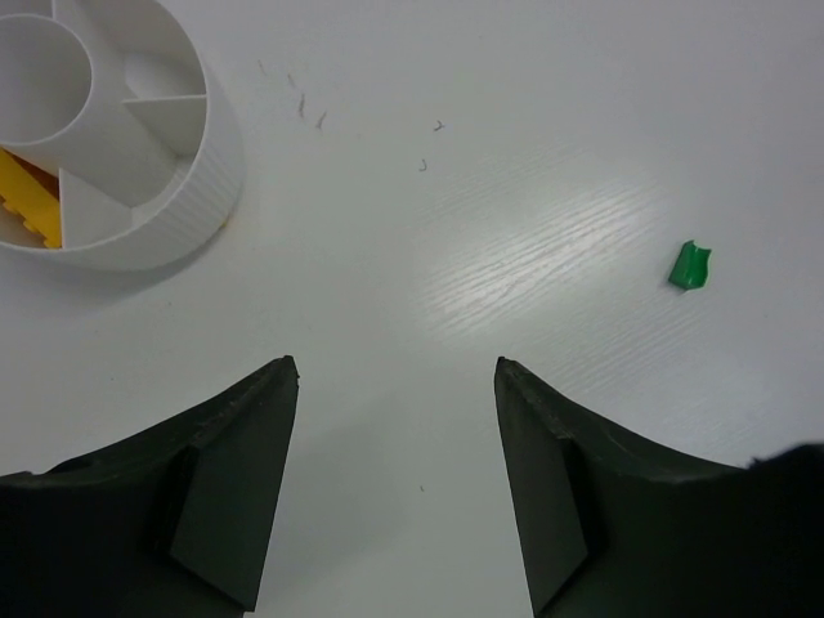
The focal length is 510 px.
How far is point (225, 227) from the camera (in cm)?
34.1
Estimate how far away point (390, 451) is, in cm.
33.3
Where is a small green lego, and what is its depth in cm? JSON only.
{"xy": [692, 265], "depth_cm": 34.8}
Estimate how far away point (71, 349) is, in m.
0.327
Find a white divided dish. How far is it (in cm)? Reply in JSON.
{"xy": [155, 142], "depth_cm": 28.4}
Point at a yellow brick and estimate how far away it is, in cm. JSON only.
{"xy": [26, 204], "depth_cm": 27.8}
